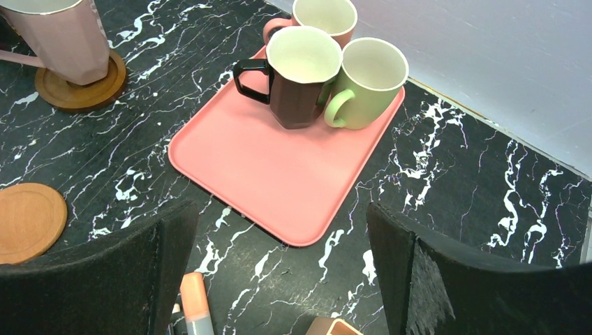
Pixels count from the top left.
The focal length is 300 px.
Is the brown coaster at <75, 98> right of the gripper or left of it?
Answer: Left
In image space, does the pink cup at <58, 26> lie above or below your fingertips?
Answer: Above
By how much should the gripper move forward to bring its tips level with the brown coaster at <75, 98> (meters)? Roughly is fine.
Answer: 0.24 m
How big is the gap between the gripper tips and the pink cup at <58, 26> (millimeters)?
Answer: 331 mm
